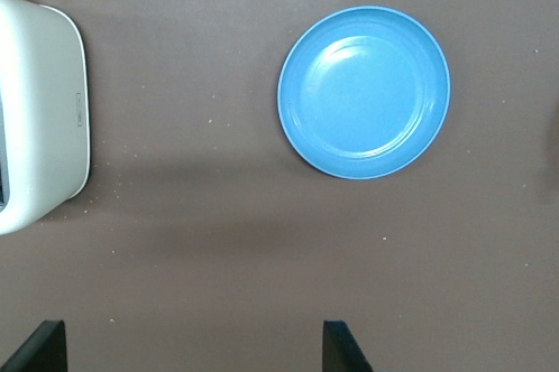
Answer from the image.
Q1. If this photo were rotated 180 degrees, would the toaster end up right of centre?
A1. yes

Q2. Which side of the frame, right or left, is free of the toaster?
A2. right

